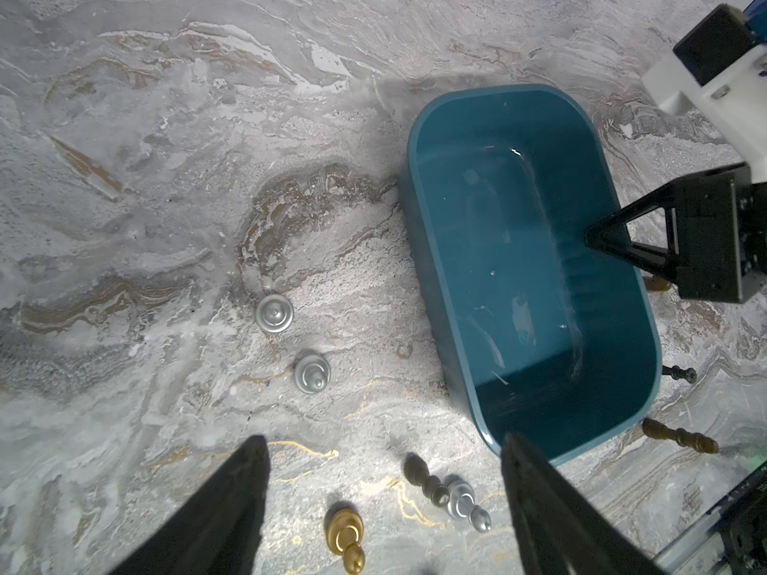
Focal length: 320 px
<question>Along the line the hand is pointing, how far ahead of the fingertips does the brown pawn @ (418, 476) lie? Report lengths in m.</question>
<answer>0.078 m.</answer>
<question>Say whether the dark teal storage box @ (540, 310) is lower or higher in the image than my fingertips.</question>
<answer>Higher.</answer>
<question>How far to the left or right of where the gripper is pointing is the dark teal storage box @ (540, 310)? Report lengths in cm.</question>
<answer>Right: 13.9 cm.</answer>
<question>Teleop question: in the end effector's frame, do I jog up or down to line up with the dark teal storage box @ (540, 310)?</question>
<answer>Down.</answer>
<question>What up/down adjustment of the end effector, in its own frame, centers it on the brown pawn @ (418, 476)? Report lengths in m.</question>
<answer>Down: 0.134 m.</answer>
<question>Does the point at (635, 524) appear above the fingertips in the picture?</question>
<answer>No.</answer>
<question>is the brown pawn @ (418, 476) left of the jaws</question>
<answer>No.</answer>
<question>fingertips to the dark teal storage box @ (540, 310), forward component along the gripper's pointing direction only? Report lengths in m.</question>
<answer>0.185 m.</answer>
